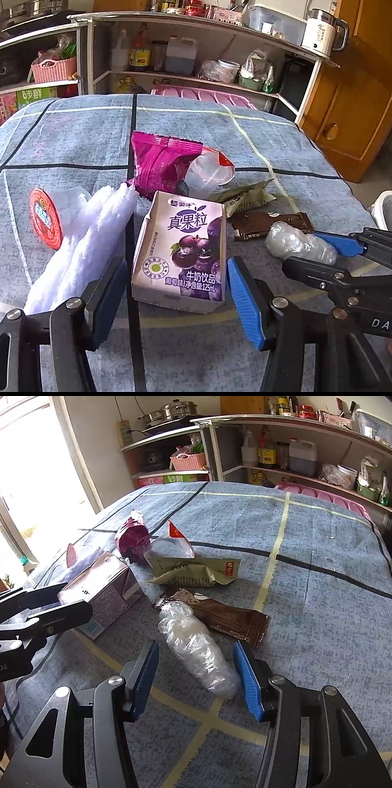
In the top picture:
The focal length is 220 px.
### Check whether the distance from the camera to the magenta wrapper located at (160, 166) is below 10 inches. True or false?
True

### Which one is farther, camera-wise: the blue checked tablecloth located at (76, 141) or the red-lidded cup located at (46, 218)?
The blue checked tablecloth

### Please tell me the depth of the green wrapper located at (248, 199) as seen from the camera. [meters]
Approx. 0.196 meters

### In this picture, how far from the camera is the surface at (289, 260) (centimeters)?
Approx. 14.8 centimeters

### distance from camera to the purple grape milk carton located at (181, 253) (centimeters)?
Approx. 11.8 centimeters

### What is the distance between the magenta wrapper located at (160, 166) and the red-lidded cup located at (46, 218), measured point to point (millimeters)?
Approx. 92 millimeters

